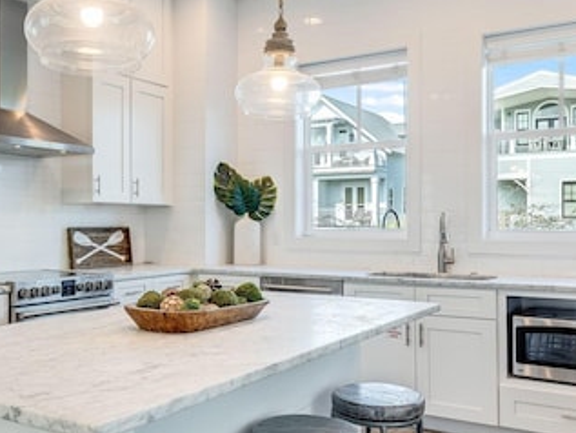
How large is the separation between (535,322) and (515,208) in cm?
105

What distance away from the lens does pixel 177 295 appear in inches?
85.7

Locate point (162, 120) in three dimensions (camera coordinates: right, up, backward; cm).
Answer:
(-100, 75, -527)

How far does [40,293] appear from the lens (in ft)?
12.0

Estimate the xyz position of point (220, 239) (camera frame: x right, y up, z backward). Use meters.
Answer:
(-0.55, -0.19, -5.38)

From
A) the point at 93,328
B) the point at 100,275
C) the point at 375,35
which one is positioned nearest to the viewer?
the point at 93,328

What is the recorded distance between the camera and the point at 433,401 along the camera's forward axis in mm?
4094

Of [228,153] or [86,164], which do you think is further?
[228,153]

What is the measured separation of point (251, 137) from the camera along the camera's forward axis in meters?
5.54

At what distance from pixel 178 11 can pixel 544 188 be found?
3039mm

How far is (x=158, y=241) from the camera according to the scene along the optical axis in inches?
213

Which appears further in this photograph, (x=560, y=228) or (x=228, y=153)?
(x=228, y=153)

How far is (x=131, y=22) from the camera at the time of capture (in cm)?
205

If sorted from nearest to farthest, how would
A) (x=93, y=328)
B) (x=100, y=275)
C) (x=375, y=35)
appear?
(x=93, y=328) < (x=100, y=275) < (x=375, y=35)

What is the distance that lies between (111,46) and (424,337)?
2791mm

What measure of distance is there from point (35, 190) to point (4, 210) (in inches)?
11.9

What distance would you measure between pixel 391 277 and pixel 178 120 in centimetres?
221

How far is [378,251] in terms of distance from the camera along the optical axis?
4.96 meters

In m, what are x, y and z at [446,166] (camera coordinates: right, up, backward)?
(1.07, 0.33, -4.75)

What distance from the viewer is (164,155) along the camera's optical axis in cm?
529

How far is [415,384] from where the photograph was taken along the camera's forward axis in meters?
4.17

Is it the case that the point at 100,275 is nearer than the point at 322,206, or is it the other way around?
the point at 100,275

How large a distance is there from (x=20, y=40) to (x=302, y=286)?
7.90 feet
